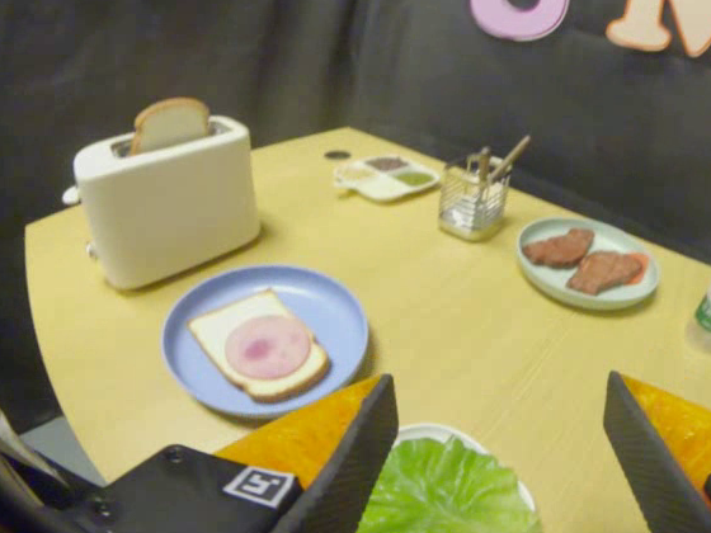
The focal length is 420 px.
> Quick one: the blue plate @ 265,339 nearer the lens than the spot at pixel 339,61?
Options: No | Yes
Yes
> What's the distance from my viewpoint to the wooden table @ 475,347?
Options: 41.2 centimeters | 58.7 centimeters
41.2 centimeters
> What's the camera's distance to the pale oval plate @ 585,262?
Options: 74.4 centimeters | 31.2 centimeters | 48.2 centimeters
48.2 centimeters
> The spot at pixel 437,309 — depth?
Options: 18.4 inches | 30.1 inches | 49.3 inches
18.4 inches
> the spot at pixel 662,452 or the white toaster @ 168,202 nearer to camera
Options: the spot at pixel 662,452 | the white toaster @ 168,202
the spot at pixel 662,452
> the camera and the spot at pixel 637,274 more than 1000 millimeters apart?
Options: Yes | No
No
